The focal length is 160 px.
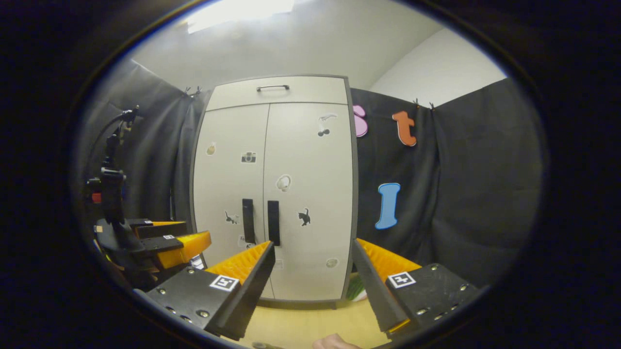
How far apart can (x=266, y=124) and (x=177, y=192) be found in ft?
2.324

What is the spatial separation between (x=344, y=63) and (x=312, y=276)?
2.440 m

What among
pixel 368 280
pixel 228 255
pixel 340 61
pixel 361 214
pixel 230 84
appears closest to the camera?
pixel 368 280

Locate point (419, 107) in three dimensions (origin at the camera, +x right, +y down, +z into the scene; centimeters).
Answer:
(84.6, -62.4, 87.4)

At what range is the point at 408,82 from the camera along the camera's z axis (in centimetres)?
118.9

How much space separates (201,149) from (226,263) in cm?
43.0

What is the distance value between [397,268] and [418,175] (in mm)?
973

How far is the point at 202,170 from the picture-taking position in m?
0.376

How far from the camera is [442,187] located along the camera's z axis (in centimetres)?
78.5

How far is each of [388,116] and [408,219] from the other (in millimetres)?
749

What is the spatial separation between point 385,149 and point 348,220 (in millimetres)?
621

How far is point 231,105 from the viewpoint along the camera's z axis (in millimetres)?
415

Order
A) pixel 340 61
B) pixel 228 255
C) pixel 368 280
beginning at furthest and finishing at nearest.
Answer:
pixel 340 61 → pixel 228 255 → pixel 368 280

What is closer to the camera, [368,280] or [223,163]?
[368,280]

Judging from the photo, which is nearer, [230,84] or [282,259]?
[282,259]

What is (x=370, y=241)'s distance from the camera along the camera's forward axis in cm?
79.3

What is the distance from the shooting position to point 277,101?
42.9 cm

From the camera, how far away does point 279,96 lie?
17.03 inches

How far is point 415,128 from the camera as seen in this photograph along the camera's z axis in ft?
2.788

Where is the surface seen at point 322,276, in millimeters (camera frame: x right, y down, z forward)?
(34, 328, 377)

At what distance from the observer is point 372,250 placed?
0.388 feet

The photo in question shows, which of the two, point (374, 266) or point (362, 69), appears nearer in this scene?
point (374, 266)

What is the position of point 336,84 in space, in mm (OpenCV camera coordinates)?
(91, -370, 446)
